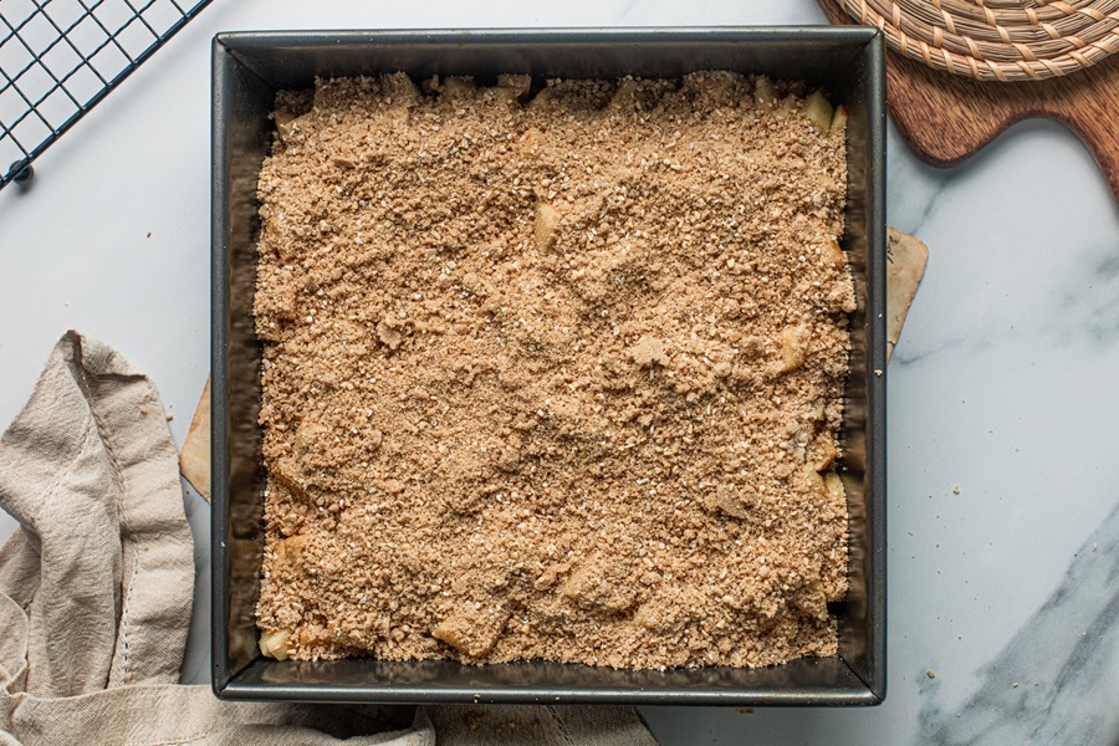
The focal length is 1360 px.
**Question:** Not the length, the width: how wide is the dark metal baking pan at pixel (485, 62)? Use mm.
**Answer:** 258

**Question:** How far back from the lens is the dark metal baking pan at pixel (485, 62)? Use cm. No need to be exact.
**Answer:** 48

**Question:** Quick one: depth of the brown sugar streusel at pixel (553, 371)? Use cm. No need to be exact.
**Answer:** 48

